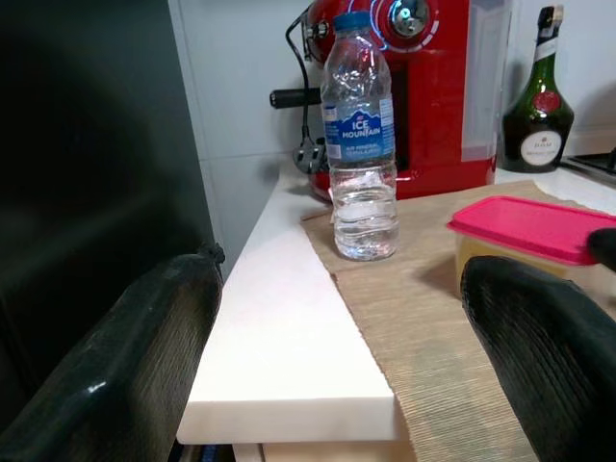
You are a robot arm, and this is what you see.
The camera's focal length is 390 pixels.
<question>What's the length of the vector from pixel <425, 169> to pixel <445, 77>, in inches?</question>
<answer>approximately 4.5in</answer>
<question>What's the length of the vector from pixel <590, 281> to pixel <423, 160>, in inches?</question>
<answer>approximately 12.6in</answer>
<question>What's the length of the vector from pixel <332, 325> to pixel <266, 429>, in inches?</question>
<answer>approximately 3.3in</answer>
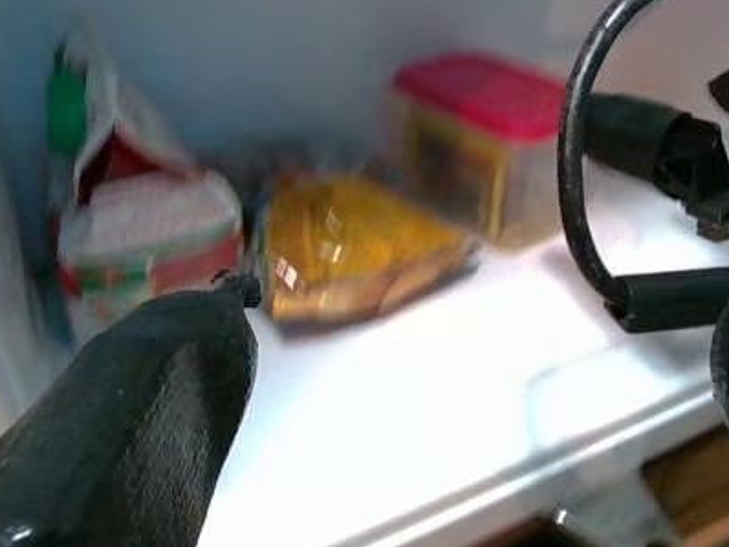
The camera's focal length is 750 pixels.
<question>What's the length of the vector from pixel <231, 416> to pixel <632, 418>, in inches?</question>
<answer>approximately 7.7in</answer>
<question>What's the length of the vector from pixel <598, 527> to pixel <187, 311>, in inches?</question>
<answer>approximately 8.8in</answer>
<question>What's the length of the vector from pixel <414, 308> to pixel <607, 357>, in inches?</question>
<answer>approximately 2.9in</answer>
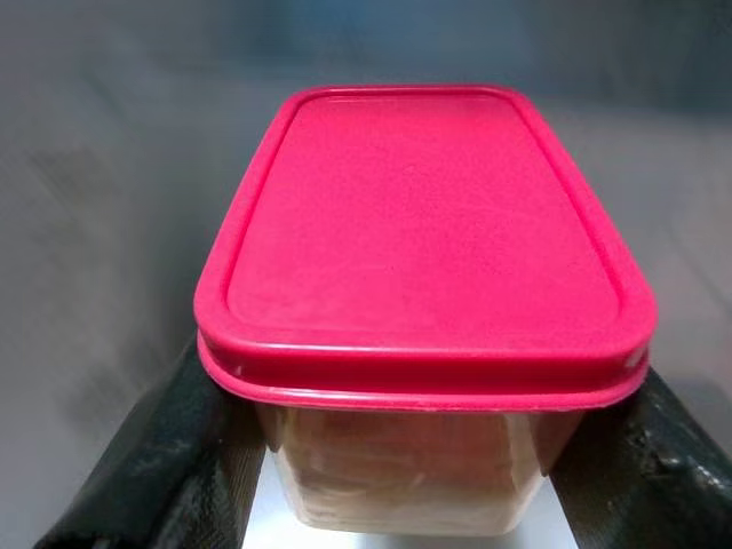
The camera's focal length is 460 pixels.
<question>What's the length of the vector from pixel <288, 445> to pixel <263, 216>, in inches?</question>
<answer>approximately 1.4in</answer>
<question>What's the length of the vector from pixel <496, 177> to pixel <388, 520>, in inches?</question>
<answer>approximately 2.7in</answer>
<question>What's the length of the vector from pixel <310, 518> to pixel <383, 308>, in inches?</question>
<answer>approximately 2.3in</answer>
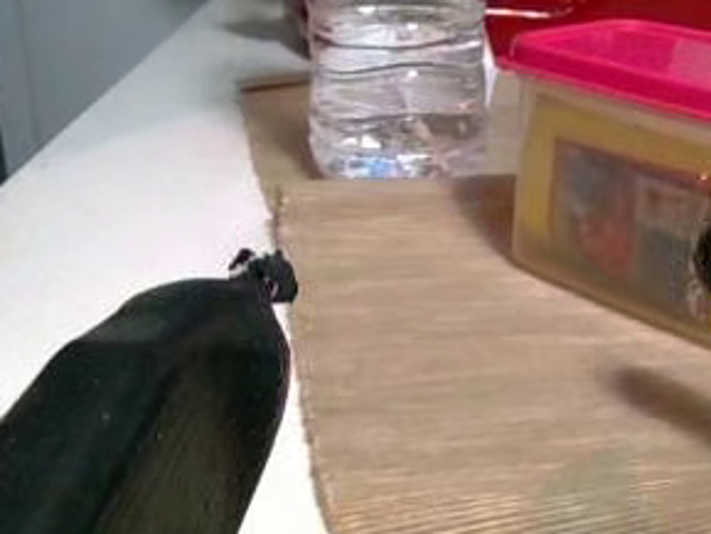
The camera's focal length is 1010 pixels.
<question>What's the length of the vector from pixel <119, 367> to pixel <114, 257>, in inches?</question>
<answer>approximately 8.9in</answer>
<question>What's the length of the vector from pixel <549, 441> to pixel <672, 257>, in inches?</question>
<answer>approximately 2.5in</answer>
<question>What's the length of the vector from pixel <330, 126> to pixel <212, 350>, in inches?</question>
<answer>approximately 10.2in</answer>
